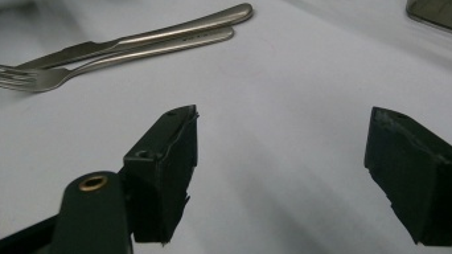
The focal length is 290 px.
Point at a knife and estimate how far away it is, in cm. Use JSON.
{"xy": [89, 49], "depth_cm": 23.2}
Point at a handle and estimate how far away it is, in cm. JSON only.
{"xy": [217, 35], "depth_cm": 21.2}
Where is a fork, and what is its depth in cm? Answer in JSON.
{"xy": [32, 80], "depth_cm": 22.1}
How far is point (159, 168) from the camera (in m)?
0.066
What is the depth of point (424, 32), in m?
0.176
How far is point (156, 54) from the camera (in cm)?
21.6
